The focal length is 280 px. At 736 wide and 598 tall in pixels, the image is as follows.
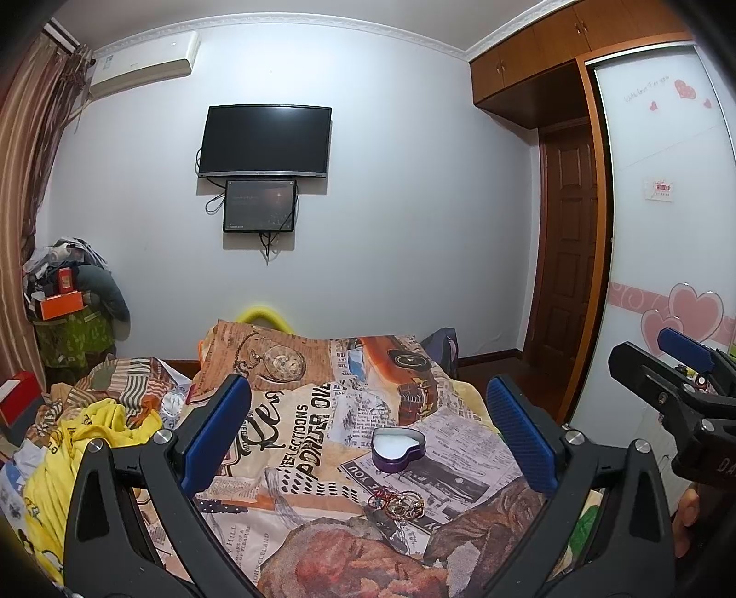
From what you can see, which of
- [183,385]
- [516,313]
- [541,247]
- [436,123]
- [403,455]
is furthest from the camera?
[516,313]

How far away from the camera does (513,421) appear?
3.37 inches

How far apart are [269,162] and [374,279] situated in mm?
926

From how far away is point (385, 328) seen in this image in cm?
182.4

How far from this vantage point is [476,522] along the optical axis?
0.889 ft

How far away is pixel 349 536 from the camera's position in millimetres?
247

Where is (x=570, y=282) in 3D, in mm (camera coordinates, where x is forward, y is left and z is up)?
(1697, -1479, 109)

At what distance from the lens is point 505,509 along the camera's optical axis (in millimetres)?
287

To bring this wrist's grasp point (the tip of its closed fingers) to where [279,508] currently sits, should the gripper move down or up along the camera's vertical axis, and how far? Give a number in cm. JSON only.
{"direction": "down", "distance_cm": 23.4}

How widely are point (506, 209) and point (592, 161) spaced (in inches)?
32.54

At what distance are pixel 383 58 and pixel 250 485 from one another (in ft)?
7.22

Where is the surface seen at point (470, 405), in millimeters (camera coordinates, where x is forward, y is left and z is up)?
(710, -282, -300)

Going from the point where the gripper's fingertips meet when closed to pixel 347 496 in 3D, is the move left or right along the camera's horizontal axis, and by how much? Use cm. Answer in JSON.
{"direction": "left", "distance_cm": 3.0}

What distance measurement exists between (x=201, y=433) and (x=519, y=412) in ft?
0.35

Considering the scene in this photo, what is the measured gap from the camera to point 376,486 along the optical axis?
376 mm

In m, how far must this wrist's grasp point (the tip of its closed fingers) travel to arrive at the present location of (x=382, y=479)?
0.37

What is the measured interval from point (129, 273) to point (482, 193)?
2415 mm

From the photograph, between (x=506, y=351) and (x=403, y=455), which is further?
(x=506, y=351)

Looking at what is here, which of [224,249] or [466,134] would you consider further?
[466,134]

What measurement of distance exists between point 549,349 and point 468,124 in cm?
182.1

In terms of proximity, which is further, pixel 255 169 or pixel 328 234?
pixel 328 234

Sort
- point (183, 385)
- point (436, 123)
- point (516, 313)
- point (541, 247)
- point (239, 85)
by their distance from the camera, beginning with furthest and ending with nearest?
point (516, 313) > point (541, 247) > point (436, 123) > point (239, 85) > point (183, 385)

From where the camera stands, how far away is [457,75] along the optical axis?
158.1 centimetres

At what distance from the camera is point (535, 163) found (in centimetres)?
189.9

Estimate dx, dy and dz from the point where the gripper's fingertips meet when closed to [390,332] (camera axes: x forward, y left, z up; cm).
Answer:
(171.0, -14.4, -19.6)

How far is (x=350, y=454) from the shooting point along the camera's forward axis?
459 millimetres

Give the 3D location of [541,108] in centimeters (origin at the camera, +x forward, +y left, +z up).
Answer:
(142.5, -125.5, 136.7)
